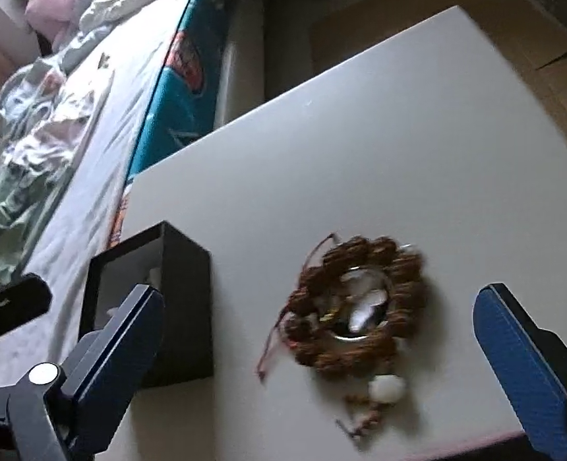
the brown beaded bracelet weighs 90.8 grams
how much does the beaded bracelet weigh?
90.8 grams
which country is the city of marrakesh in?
marrakesh is in morocco.
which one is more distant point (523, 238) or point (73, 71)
point (73, 71)
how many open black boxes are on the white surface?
just one
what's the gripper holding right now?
it isn't holding anything, its jaws are open and empty.
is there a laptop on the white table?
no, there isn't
